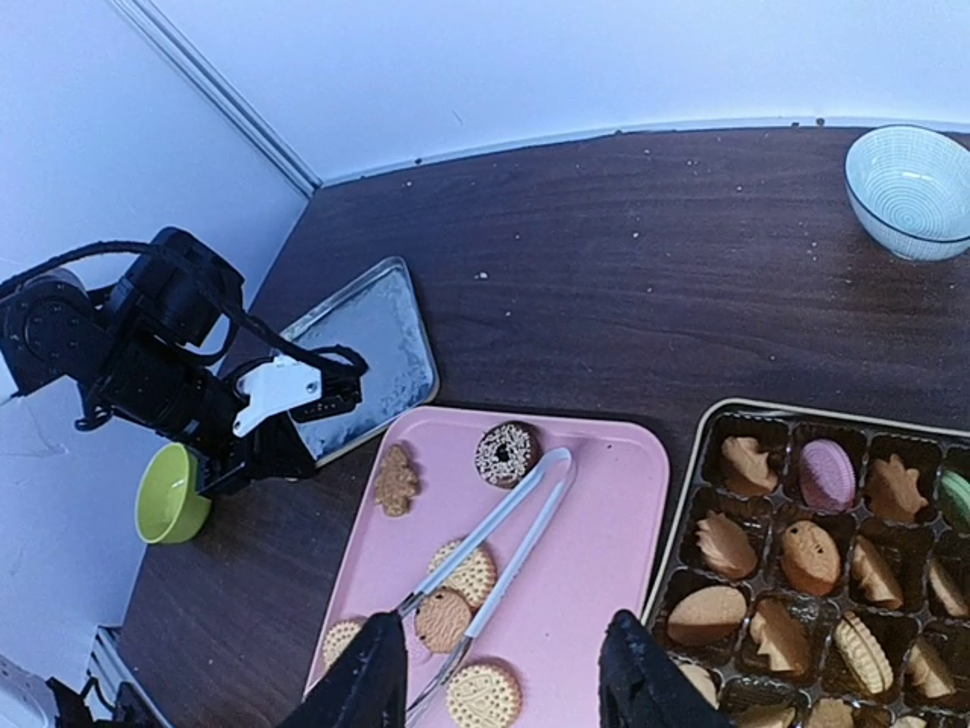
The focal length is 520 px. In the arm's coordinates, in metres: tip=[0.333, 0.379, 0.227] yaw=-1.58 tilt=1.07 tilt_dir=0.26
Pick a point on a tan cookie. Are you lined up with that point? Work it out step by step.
Tan cookie: pixel (482, 690)
Spot straight below the gripper: (667, 645)
Error right in the picture ~ -0.112 m
Error up in the picture ~ -0.020 m
Picture right, in the arm's axes = (cos(yaw), sin(yaw)) = (cos(-1.58), sin(-1.58)) = (-0.009, -1.000)
Picture up, in the arm's axes = (-sin(yaw), cos(yaw)) = (1.000, -0.009)
Move = error right * picture right + error up * picture up = -0.112 * (-0.009, -1.000) + (-0.020) * (1.000, -0.009) = (-0.019, 0.112) m
Goal = tip + move = (0.333, 0.379) + (-0.019, 0.112) = (0.314, 0.491) m
Distance to move = sqrt((-0.019)**2 + 0.112**2) = 0.114 m
Lined up (within 0.02 m)? 0.114 >= 0.02, so no
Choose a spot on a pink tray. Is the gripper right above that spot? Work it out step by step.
Pink tray: pixel (587, 569)
Spot straight below the gripper: (667, 645)
Error right in the picture ~ -0.043 m
Error up in the picture ~ 0.053 m
Picture right, in the arm's axes = (cos(yaw), sin(yaw)) = (cos(-1.58), sin(-1.58)) = (-0.009, -1.000)
Picture up, in the arm's axes = (-sin(yaw), cos(yaw)) = (1.000, -0.009)
Move = error right * picture right + error up * picture up = -0.043 * (-0.009, -1.000) + 0.053 * (1.000, -0.009) = (0.053, 0.043) m
Goal = tip + move = (0.333, 0.379) + (0.053, 0.043) = (0.386, 0.422) m
Distance to move = sqrt(0.053**2 + 0.043**2) = 0.068 m
Lined up (within 0.02 m)? 0.068 >= 0.02, so no
